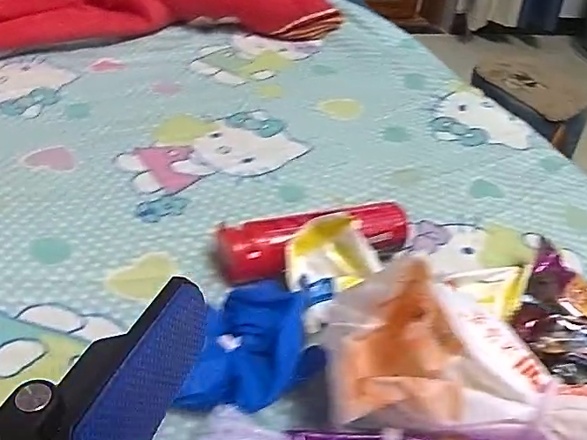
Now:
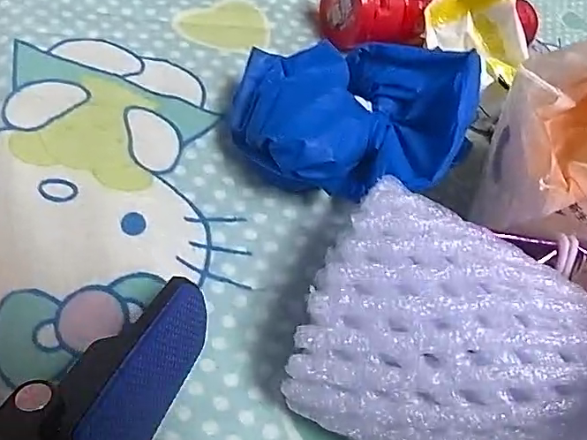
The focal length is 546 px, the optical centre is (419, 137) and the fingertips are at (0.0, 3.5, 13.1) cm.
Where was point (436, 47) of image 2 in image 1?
[299, 277]
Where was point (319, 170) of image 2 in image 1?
[191, 399]
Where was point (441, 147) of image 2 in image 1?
[275, 373]
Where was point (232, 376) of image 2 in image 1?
out of view
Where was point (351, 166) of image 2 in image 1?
[221, 391]
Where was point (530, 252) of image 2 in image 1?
out of view
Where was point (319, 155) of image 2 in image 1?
[188, 390]
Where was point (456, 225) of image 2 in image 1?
out of view
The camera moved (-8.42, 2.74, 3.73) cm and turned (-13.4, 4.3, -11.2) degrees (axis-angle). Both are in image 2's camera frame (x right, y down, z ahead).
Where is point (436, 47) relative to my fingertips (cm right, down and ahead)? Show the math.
In image 1: (299, 277)
Lens distortion: small
Corrected for the turn = (299, 277) rotated by (13.4, -4.3, 11.2) degrees = (247, 119)
Disparity in x = 247 − 436 = -189 px
Pixels from centre = 247 − 419 = -172 px
Depth = (focal length × move right − pixels from centre × move ahead) ÷ disparity = (546 × (-8.42) − (-172) × 3.73) ÷ (-189) = (-4597.32 − (-641.56)) ÷ (-189) = -3955.76 ÷ (-189) = 20.9 cm
Right of the camera = (x − centre x) × depth ÷ focal length = (436 − 419) × 20.9 ÷ 546 = 0.7 cm
Down from the camera = (y − centre y) × depth ÷ focal length = (47 − 137) × 20.9 ÷ 546 = -3.4 cm
From the fingertips = (right, down, depth) − fingertips = (0.7, -3.4, 20.9) − (0.0, 3.5, 13.1) = (0.7, -6.9, 7.8) cm
Is that point where the fingertips would close? no
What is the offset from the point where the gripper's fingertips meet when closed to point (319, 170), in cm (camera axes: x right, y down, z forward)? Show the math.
In image 1: (191, 399)
Lens distortion: too large to triangulate
Depth ≈ 14.6 cm
Right of the camera = (x − centre x) × depth ÷ focal length = (319 − 419) × 14.6 ÷ 546 = -2.7 cm
Down from the camera = (y − centre y) × depth ÷ focal length = (170 − 137) × 14.6 ÷ 546 = 0.9 cm
From the fingertips = (right, down, depth) − fingertips = (-2.7, 0.9, 14.6) − (0.0, 3.5, 13.1) = (-2.7, -2.6, 1.5) cm
Is that point where the fingertips would close? no
